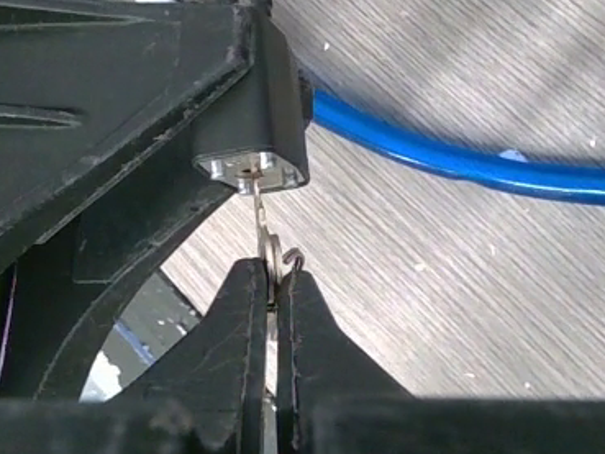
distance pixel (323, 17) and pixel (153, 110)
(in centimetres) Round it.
15 cm
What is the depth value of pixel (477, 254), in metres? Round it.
0.27 m
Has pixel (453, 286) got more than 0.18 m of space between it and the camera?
yes
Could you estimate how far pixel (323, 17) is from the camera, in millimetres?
269 mm
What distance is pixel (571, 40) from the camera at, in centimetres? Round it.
22 cm
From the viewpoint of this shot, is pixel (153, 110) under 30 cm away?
yes
